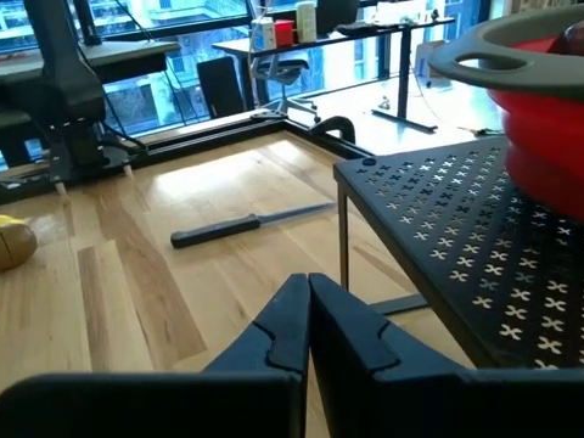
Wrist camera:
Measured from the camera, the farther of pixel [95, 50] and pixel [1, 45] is pixel [1, 45].
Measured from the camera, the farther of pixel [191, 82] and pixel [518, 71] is pixel [191, 82].
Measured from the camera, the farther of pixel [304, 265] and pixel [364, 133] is pixel [364, 133].
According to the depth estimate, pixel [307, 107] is 3.65 m from the camera.
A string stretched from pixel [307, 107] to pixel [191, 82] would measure 1.09 m.
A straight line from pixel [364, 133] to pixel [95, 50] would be 2.64 m long.
